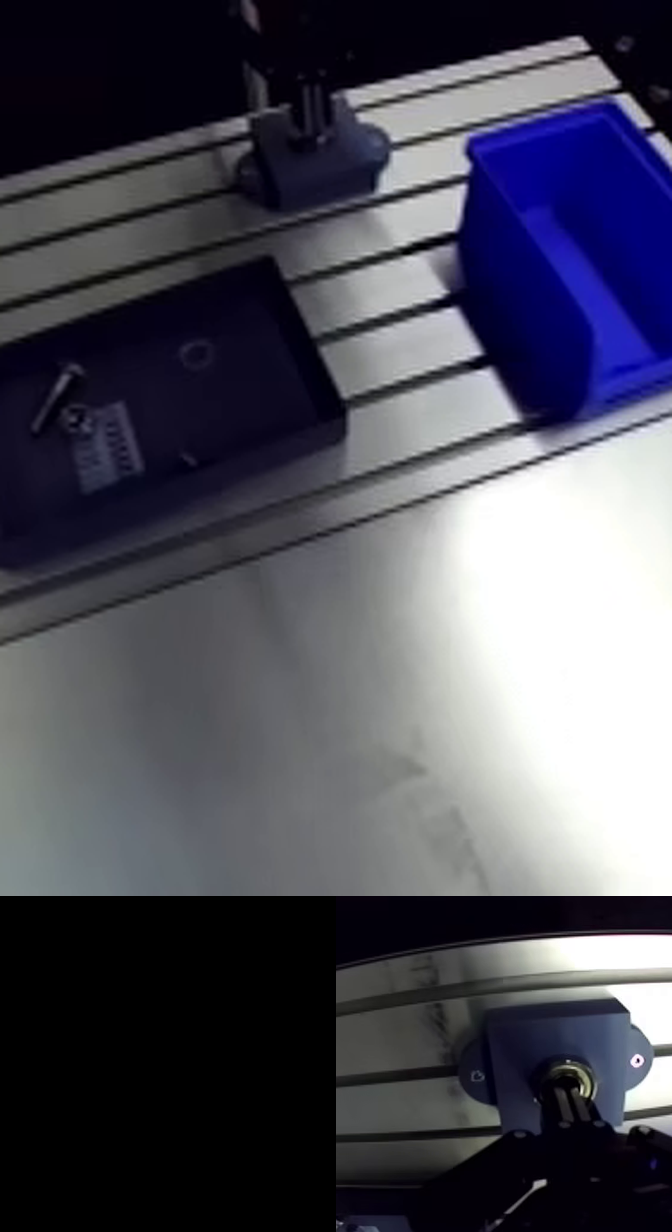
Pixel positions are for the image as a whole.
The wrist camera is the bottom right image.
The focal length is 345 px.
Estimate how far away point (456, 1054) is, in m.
0.206
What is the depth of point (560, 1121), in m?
0.141
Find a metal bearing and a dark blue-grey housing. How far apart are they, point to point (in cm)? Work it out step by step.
Metal bearing: pixel (561, 1066), depth ~ 17.5 cm
Dark blue-grey housing: pixel (521, 1048), depth ~ 17.6 cm
Gap in the image plane ~ 2.3 cm
Depth gap = 17.6 - 17.5 = 0.1 cm
Distance = sqrt(gap in the image plane**2 + depth gap**2) = sqrt(2.3**2 + 0.1**2) = 2.3 cm
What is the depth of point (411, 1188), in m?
0.262
